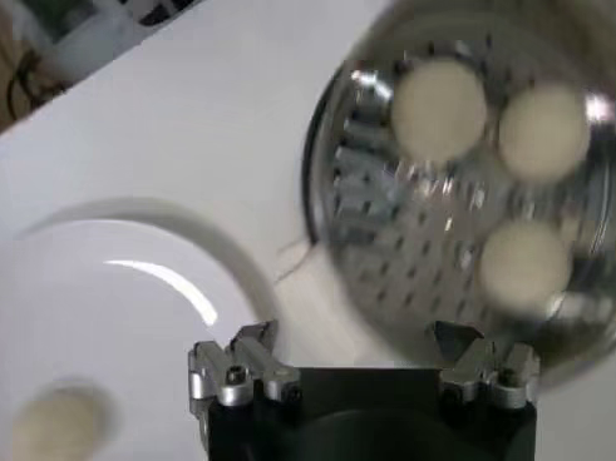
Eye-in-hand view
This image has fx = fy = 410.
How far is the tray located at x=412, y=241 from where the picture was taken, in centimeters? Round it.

Approximately 33 centimeters

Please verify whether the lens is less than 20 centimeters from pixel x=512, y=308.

No

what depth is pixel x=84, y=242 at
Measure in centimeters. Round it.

Approximately 42 centimeters

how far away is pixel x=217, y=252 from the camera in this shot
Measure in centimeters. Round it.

Approximately 46 centimeters

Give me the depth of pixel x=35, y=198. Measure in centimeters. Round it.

Approximately 43 centimeters

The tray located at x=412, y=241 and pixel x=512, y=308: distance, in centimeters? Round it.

Approximately 10 centimeters

